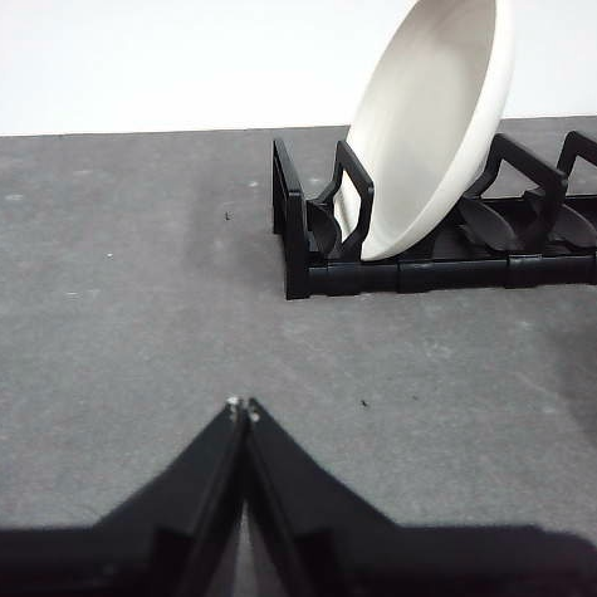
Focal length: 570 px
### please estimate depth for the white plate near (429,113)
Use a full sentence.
The distance between the lens and the white plate near (429,113) is 40.7 centimeters.

